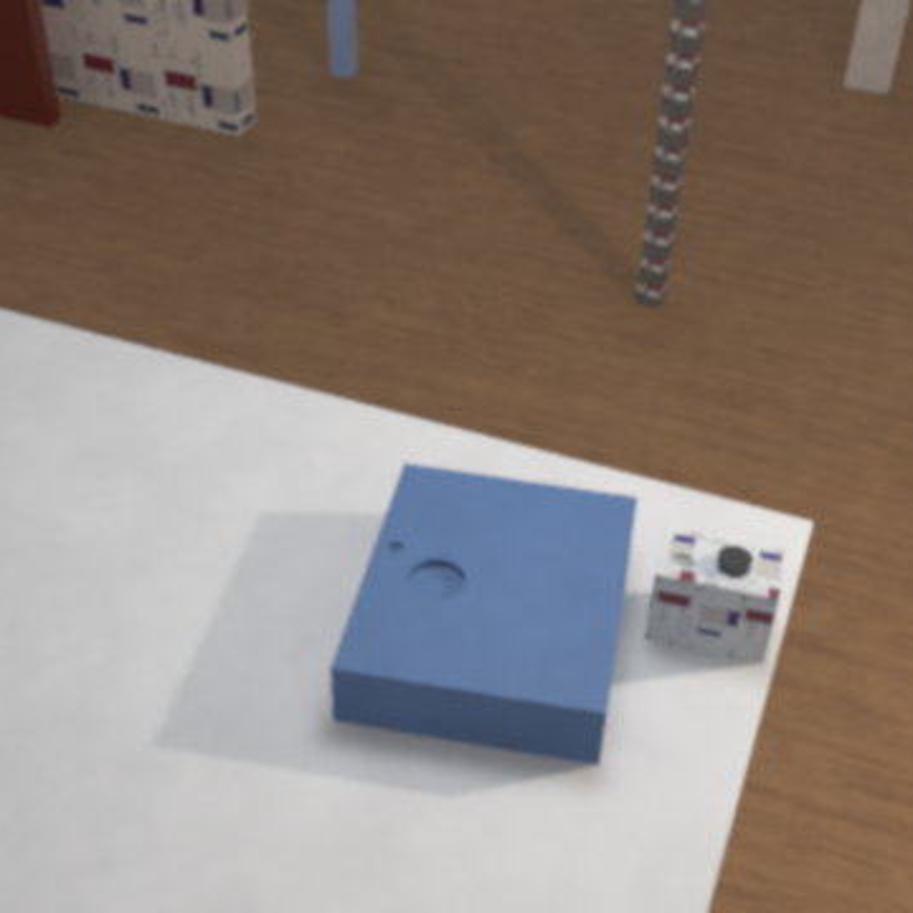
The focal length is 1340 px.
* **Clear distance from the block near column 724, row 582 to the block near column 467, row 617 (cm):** 1.7
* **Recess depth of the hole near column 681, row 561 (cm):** 0.4
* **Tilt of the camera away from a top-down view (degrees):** 50
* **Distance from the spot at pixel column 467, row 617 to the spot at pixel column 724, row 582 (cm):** 16.1
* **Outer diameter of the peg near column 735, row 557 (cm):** 2.2
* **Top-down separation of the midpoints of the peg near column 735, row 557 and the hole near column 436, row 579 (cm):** 18.7
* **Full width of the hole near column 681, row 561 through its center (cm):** 1.7
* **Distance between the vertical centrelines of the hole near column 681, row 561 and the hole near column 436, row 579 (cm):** 15.4
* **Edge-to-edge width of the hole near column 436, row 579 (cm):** 3.7
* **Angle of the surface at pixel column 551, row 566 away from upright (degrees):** 90
